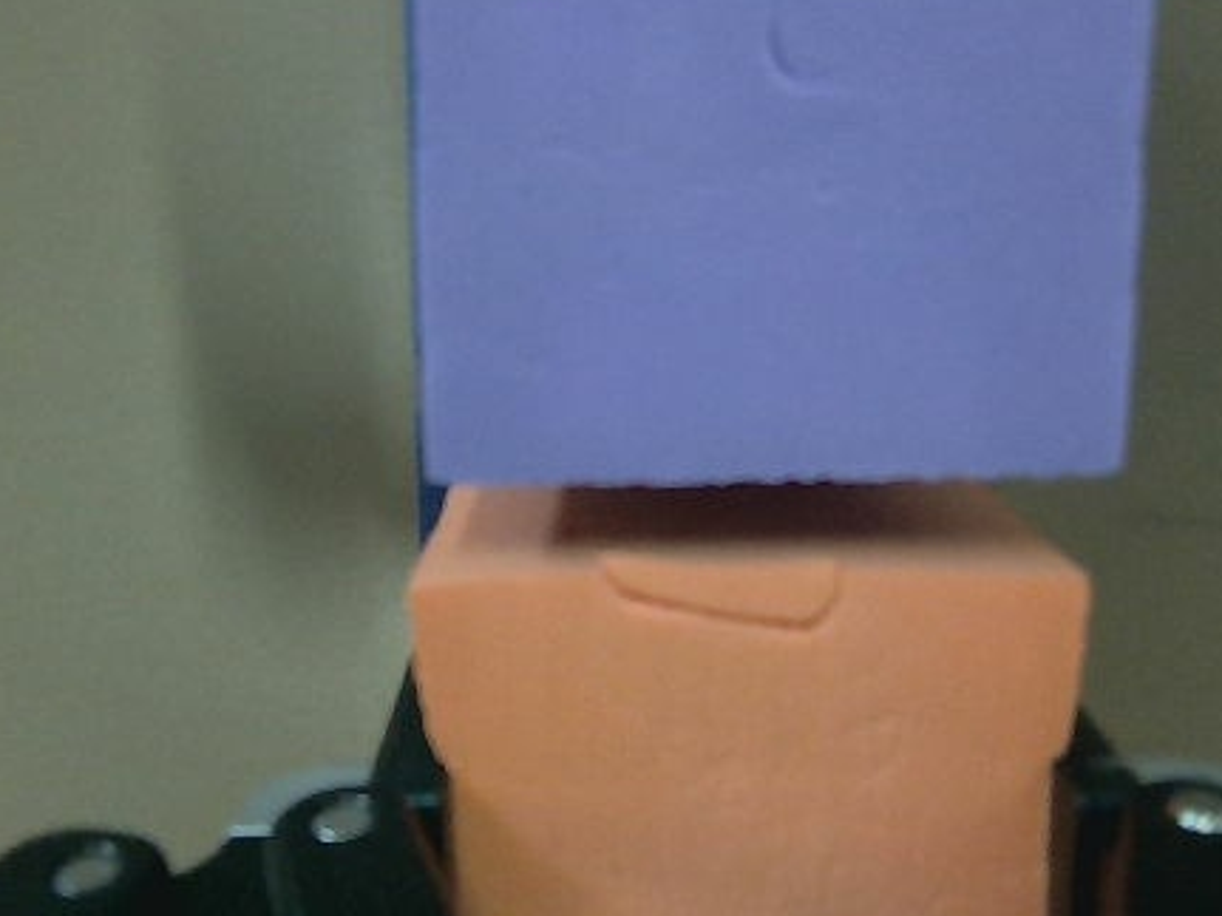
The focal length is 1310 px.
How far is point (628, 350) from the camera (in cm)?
10.0
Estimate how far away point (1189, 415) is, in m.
0.170
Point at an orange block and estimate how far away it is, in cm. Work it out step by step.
Pixel: (749, 727)
Endpoints: (449, 768), (1050, 768)
Size in the image = 1050 - 449 = 601 px
True size ≈ 5.4 cm
Distance = focal length × true size / size in the image = 1310 × 5.4 / 601 = 11.8 cm
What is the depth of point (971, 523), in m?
0.124
